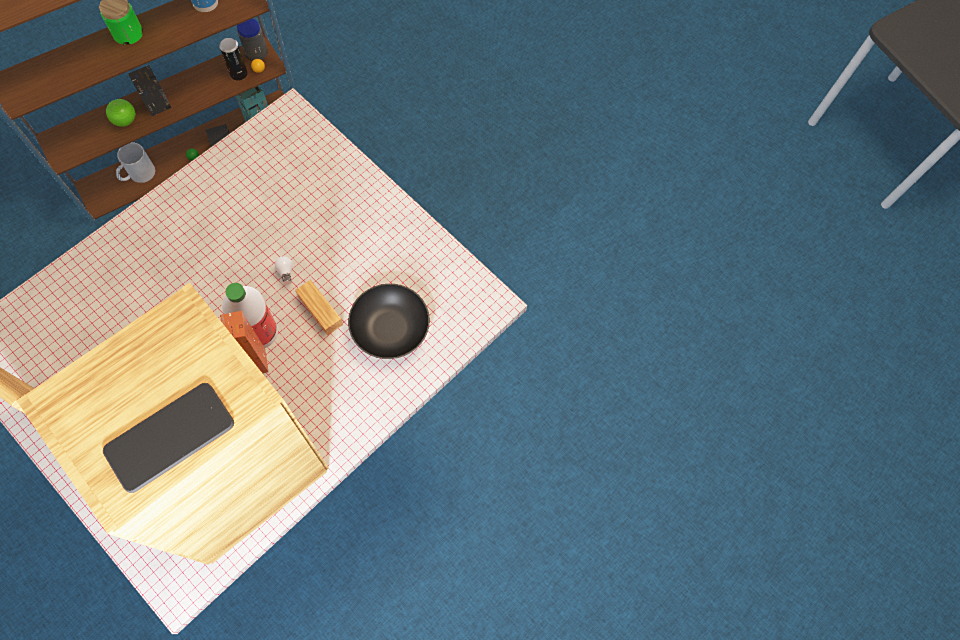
(1) For the surface at (68, 543) and the block located at (319, 307), how much farther from the camera is the first?
Solution: Approximately 0.71 m
(2) I need to know if the bottle located at (251, 311) is closer than 0.8 m to the camera.
Solution: No
(3) For the surface at (580, 533) and the surface at (425, 327), which is farther from the camera?
Solution: The surface at (580, 533)
(4) Identify the one closer to the camera: the surface at (235, 522) or the bowl located at (388, 321).
Solution: The surface at (235, 522)
(5) Less than 0.6 m from the camera: is that where the surface at (227, 304) is?
Solution: No
